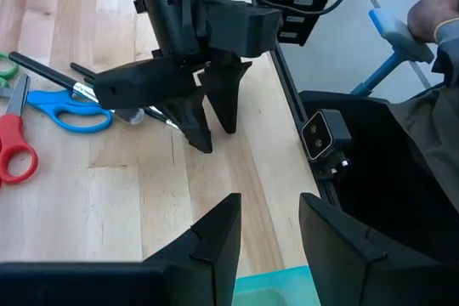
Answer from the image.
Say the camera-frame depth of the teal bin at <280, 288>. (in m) Approximately 0.242 meters
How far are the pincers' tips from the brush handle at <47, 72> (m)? Approximately 0.281 meters
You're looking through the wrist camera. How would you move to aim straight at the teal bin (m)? Right 0.018 meters, down 0.138 meters
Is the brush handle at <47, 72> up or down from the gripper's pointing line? Up
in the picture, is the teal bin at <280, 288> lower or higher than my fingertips Lower
